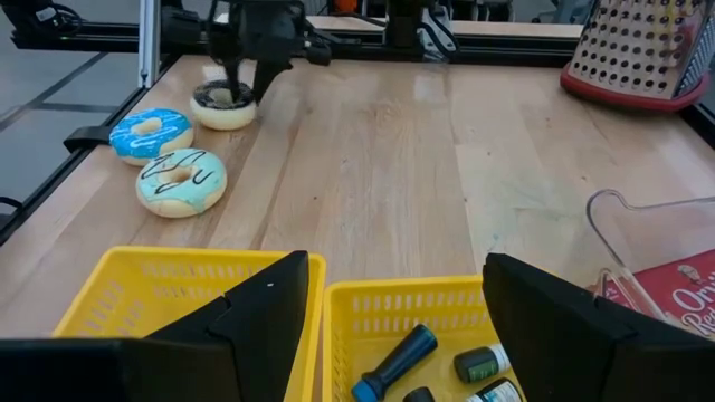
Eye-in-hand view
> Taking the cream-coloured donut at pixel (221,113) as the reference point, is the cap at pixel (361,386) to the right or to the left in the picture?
Right
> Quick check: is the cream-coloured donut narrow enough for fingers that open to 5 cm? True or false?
False
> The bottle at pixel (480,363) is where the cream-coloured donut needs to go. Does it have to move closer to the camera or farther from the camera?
Closer
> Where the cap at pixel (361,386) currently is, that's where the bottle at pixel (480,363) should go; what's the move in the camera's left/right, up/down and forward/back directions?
Left by 7.7 cm, down by 1.0 cm, back by 0.9 cm
